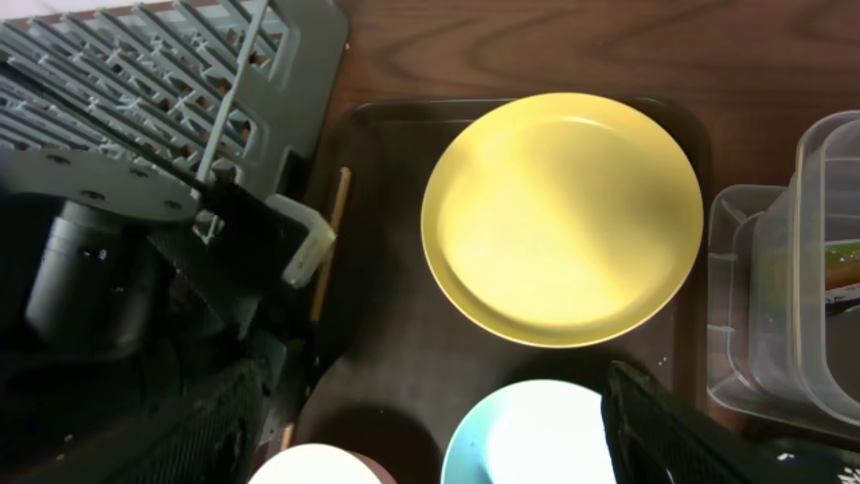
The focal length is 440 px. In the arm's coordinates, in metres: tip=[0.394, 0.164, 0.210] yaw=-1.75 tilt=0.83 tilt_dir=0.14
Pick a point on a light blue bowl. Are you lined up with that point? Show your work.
Light blue bowl: pixel (530, 437)
Where the gripper would land if lowered vertically: (526, 399)
Gap right in the image ≈ -0.002 m
Gap up in the image ≈ -0.023 m
Image right, in the arm's axes = (cos(yaw), sin(yaw)) = (cos(-1.75), sin(-1.75)) = (-0.178, -0.984)
Image up, in the arm's axes = (-sin(yaw), cos(yaw)) = (0.984, -0.178)
Move = gap right * image right + gap up * image up = -0.002 * (-0.178, -0.984) + (-0.023) * (0.984, -0.178) = (-0.022, 0.006) m
Target = tip + move = (0.394, 0.164) + (-0.022, 0.006) = (0.372, 0.170) m
Length of the move = sqrt((-0.022)^2 + 0.006^2) = 0.023 m
Lined up (within 0.02 m)? 0.023 >= 0.02, so no
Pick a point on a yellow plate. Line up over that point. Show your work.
Yellow plate: pixel (562, 215)
Where the gripper would land if lowered vertically: (526, 399)
Gap right in the image ≈ 0.031 m
Gap up in the image ≈ 0.125 m
Image right, in the arm's axes = (cos(yaw), sin(yaw)) = (cos(-1.75), sin(-1.75)) = (-0.178, -0.984)
Image up, in the arm's axes = (-sin(yaw), cos(yaw)) = (0.984, -0.178)
Move = gap right * image right + gap up * image up = 0.031 * (-0.178, -0.984) + 0.125 * (0.984, -0.178) = (0.117, -0.053) m
Target = tip + move = (0.394, 0.164) + (0.117, -0.053) = (0.511, 0.111) m
Length of the move = sqrt(0.117^2 + (-0.053)^2) = 0.128 m
Lined up to begin with (within 0.02 m)? 0.128 >= 0.02, so no
